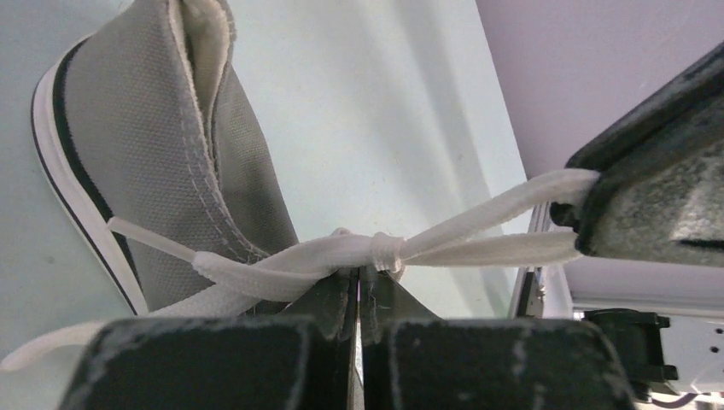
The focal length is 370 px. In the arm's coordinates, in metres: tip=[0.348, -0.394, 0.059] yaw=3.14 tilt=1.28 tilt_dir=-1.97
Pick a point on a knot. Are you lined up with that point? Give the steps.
Knot: pixel (385, 245)
Spot straight below the gripper: (277, 255)
Error right in the image ≈ -0.034 m (as if seen from straight overhead; perspective puts the point's pixel right of the landing spot)
Error up in the image ≈ -0.003 m
Image right, in the arm's axes = (cos(yaw), sin(yaw)) = (cos(3.14), sin(3.14)) = (-1.000, 0.002)
Image up, in the arm's axes = (-sin(yaw), cos(yaw)) = (-0.002, -1.000)
Move = error right · image right + error up · image up = -0.034 · (-1.000, 0.002) + (-0.003) · (-0.002, -1.000) = (0.034, 0.003) m
Target = tip + move = (0.348, -0.394) + (0.034, 0.003) = (0.382, -0.391) m
Length of the move = √(0.034² + 0.003²) = 0.034 m
Lined up (within 0.02 m)? 0.034 ≥ 0.02, so no
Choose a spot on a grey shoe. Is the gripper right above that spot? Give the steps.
Grey shoe: pixel (154, 153)
Spot straight below the gripper: (277, 255)
Error right in the image ≈ -0.082 m
Error up in the image ≈ 0.017 m
Image right, in the arm's axes = (cos(yaw), sin(yaw)) = (cos(3.14), sin(3.14)) = (-1.000, 0.002)
Image up, in the arm's axes = (-sin(yaw), cos(yaw)) = (-0.002, -1.000)
Move = error right · image right + error up · image up = -0.082 · (-1.000, 0.002) + 0.017 · (-0.002, -1.000) = (0.082, -0.017) m
Target = tip + move = (0.348, -0.394) + (0.082, -0.017) = (0.430, -0.411) m
Length of the move = √(0.082² + (-0.017)²) = 0.084 m
Lined up (within 0.02 m)? 0.084 ≥ 0.02, so no
